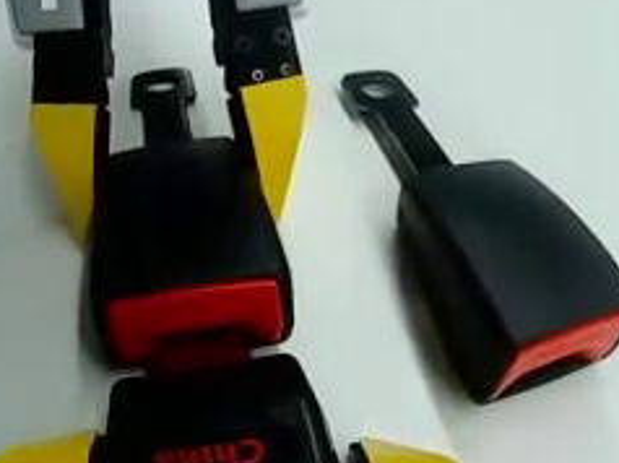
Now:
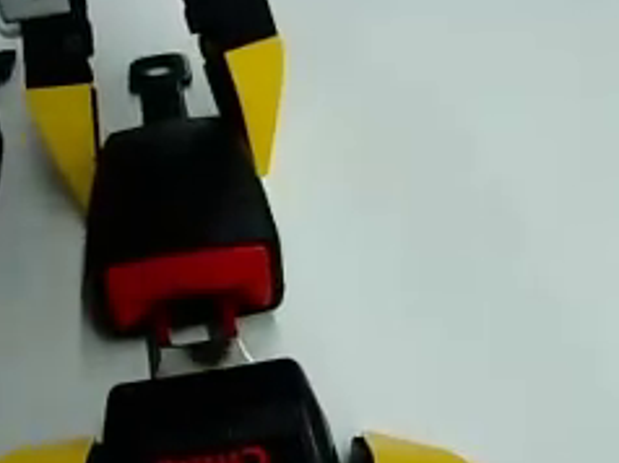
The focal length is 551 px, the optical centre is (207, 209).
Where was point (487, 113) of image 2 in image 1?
out of view
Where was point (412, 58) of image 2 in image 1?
[595, 97]
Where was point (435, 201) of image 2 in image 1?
out of view
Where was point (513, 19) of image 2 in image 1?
out of view
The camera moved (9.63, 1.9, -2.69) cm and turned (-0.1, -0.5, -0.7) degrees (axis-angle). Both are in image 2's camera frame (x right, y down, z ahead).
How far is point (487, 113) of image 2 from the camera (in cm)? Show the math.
In image 1: out of view, so can't triangulate
Estimated depth ≈ 21.1 cm
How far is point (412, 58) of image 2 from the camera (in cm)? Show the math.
In image 1: (595, 97)
Lens distortion: too large to triangulate
Estimated depth ≈ 24.5 cm
